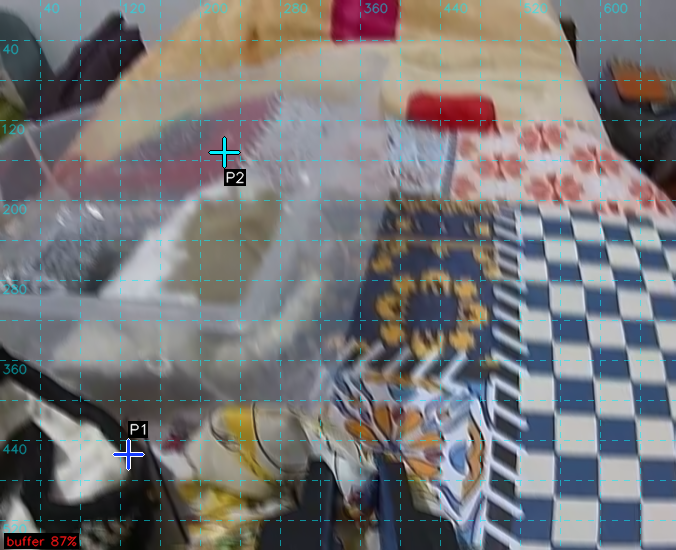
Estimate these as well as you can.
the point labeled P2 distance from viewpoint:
26 centimetres
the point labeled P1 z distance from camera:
13 centimetres
